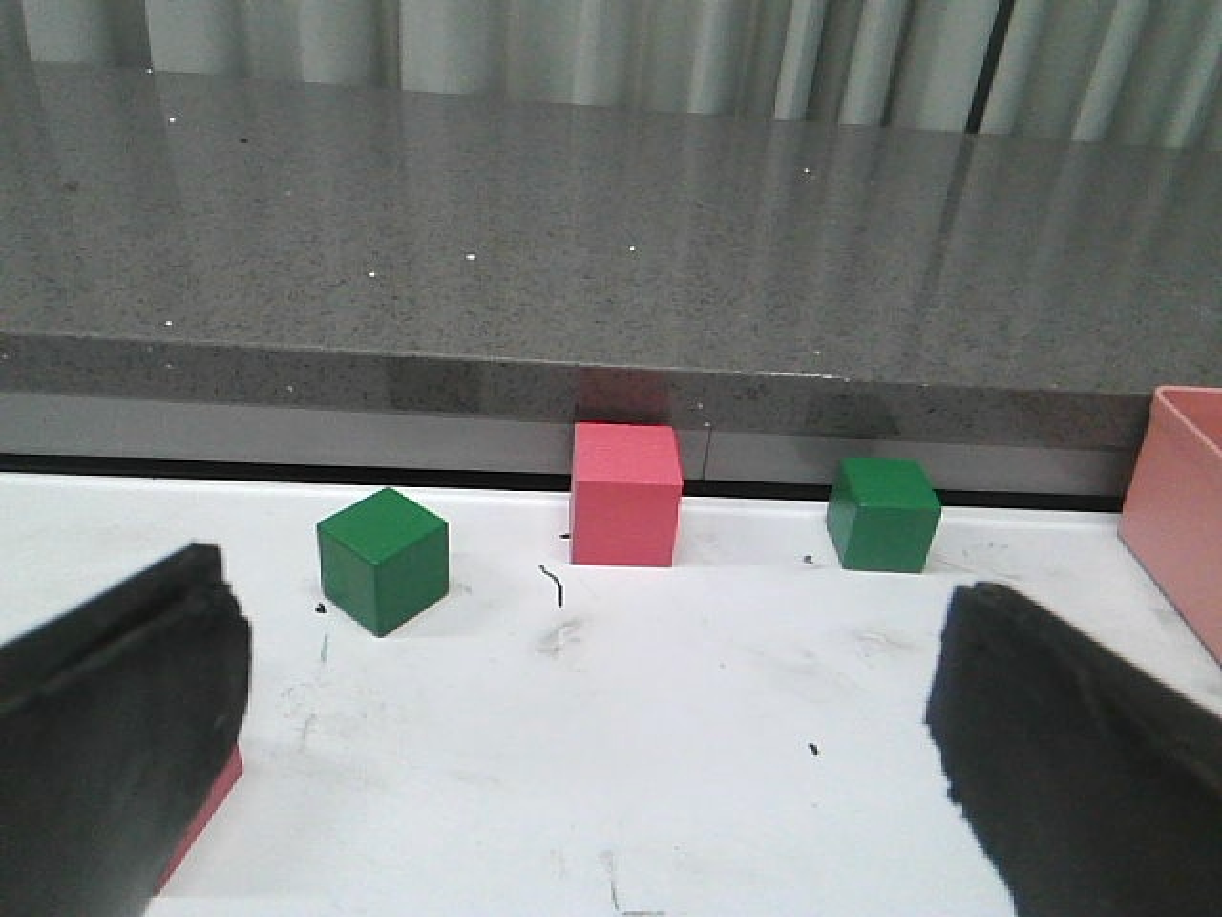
(1) Tell me: the pink bin at x=1173, y=505 or the green cube at x=384, y=549, which is nearer the camera?
Solution: The green cube.
(2) the green cube at x=384, y=549 broader than 0.2 meters
Return a boolean.
Solution: False
(3) Can the hand, opened 0.03 meters, get around the pink cube at x=625, y=467? Return a boolean.
Solution: False
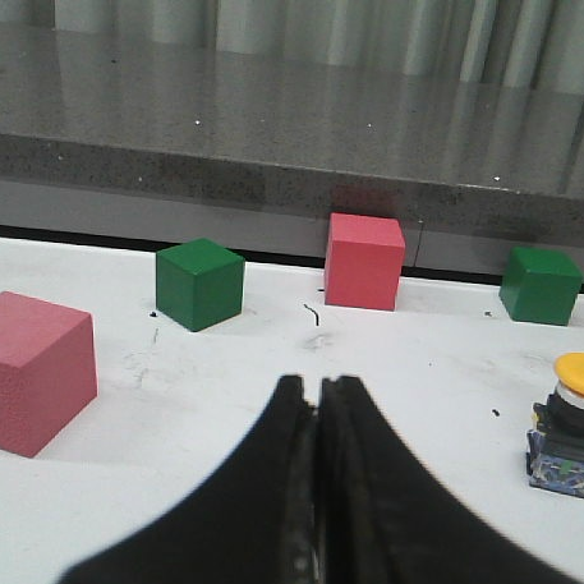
(4) Tell me: the green cube at x=199, y=275 or the pink cube at x=12, y=364, which is nearer the camera?
Solution: The pink cube.
